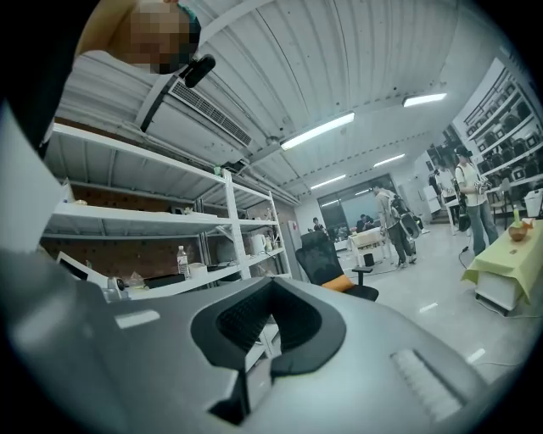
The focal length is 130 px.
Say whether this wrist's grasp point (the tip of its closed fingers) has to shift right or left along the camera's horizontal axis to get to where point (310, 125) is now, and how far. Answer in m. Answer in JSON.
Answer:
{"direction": "right", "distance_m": 0.646}

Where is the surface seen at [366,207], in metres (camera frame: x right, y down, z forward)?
(3.186, -0.268, 3.846)

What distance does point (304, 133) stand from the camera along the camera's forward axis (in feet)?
5.200

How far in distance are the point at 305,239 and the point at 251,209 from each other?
159.2cm

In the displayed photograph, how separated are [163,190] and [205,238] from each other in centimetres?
71.6

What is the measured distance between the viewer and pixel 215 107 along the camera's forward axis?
3.560 ft

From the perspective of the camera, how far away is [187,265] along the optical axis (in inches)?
28.32

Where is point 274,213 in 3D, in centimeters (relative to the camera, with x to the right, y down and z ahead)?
(1.2, -3.0, 205.6)

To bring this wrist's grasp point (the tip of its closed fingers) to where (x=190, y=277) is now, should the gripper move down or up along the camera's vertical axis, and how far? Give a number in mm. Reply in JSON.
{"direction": "down", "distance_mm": 369}

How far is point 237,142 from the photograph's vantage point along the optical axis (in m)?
1.680

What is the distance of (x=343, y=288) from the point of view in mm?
1085

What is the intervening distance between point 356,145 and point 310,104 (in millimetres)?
1952

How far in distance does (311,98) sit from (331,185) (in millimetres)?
3630

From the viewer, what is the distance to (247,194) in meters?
1.680

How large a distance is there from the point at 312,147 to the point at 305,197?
8.598 ft

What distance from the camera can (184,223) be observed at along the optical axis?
74.0cm

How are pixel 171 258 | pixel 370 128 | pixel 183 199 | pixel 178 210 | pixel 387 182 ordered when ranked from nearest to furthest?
1. pixel 178 210
2. pixel 171 258
3. pixel 183 199
4. pixel 370 128
5. pixel 387 182

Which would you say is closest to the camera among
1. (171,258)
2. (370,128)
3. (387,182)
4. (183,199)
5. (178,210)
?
(178,210)

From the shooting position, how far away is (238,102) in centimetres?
129.0

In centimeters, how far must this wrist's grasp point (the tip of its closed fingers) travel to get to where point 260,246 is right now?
150.7

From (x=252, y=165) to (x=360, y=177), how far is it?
3.926m

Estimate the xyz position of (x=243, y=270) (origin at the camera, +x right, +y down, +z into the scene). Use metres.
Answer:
(-0.258, 0.484, 1.038)

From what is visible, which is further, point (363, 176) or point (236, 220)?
point (363, 176)

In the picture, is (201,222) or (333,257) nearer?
(201,222)

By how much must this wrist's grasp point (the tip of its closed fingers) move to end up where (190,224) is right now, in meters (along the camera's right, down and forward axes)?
(-0.569, 0.011, 0.685)

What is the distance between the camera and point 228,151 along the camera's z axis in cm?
167.7

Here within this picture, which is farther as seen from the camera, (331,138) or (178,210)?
(331,138)
